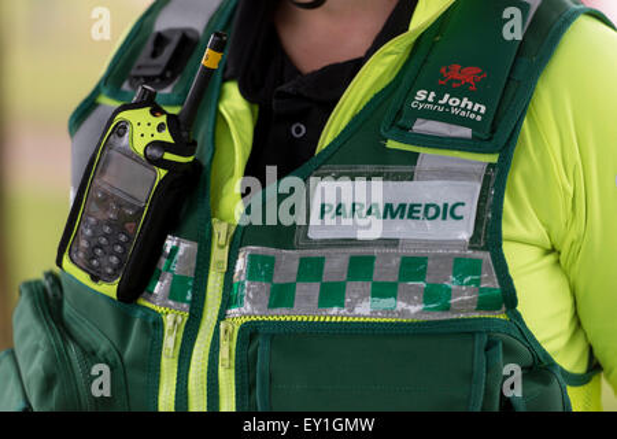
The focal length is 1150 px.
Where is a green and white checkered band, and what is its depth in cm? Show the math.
Pixel: (365, 283)
Edge pixels: (233, 280), (499, 288)
Apparent size = √((499 - 233)² + (288 - 280)²) = 266 px
Real size ≈ 18.2 cm
Distance = focal length · real size / apparent size = 1150 · 18.2 / 266 = 78.7 cm
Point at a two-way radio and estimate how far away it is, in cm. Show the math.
Pixel: (133, 190)
Edge pixels: (89, 286), (215, 33)
Apparent size = √((215 - 89)² + (286 - 33)²) = 283 px
Real size ≈ 20.6 cm
Distance = focal length · real size / apparent size = 1150 · 20.6 / 283 = 83.7 cm
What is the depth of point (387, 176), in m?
0.79
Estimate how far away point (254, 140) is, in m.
0.87
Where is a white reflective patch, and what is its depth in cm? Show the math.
Pixel: (394, 210)
Edge pixels: (310, 211), (476, 209)
Apparent size = √((476 - 310)² + (211 - 209)²) = 166 px
Real size ≈ 11.4 cm
Distance = focal length · real size / apparent size = 1150 · 11.4 / 166 = 79.0 cm
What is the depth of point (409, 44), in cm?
81.0
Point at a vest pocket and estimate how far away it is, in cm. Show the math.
Pixel: (383, 369)
Edge pixels: (235, 364), (555, 377)
Apparent size = √((555 - 235)² + (377 - 364)²) = 320 px
Real size ≈ 21.8 cm
Distance = focal length · real size / apparent size = 1150 · 21.8 / 320 = 78.3 cm
